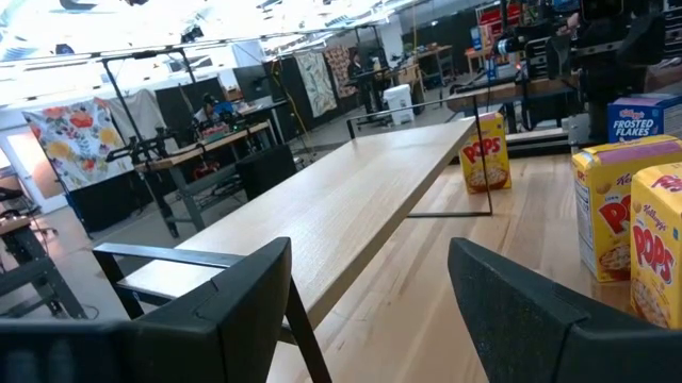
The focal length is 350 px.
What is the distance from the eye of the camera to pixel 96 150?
13.913ft

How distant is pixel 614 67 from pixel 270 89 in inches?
160.45

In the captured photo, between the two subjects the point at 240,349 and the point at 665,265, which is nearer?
the point at 240,349

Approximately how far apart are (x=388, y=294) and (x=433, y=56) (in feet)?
14.167

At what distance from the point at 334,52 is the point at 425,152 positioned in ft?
14.039

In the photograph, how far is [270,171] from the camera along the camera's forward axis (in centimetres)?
347.1

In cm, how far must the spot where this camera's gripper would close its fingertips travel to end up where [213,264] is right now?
10.2

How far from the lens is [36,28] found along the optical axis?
11.130 ft

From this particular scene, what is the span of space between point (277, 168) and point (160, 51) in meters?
1.828

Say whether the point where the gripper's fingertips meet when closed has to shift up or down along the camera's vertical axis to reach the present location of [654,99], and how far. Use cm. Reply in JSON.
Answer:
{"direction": "up", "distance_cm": 13.0}

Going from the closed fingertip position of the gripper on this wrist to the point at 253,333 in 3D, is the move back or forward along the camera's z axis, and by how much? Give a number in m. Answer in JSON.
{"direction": "back", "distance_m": 0.036}

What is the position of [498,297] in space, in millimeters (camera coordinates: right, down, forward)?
(35, 23, 78)

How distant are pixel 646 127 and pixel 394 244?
33.9 centimetres

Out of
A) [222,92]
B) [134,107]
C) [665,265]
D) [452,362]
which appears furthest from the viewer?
[222,92]

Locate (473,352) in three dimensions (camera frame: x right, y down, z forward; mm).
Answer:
(114, 138, 299)

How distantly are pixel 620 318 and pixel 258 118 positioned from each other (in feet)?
12.525

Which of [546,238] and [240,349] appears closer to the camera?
[240,349]

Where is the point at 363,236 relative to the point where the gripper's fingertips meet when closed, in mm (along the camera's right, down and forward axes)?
(4, 9, 122)

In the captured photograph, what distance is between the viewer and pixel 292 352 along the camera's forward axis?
36.4 centimetres

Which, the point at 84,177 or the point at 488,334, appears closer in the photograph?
the point at 488,334

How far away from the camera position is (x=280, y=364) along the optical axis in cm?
35.1

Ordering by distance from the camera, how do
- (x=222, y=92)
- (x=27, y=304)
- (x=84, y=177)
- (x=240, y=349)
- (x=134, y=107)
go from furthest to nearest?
(x=84, y=177)
(x=222, y=92)
(x=134, y=107)
(x=27, y=304)
(x=240, y=349)

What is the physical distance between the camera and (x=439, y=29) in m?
4.019

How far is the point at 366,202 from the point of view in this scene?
290 mm

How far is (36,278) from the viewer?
221.0cm

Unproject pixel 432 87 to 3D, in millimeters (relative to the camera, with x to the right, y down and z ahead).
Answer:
(1131, -1362, 4390)

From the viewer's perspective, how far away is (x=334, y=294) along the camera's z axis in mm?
191
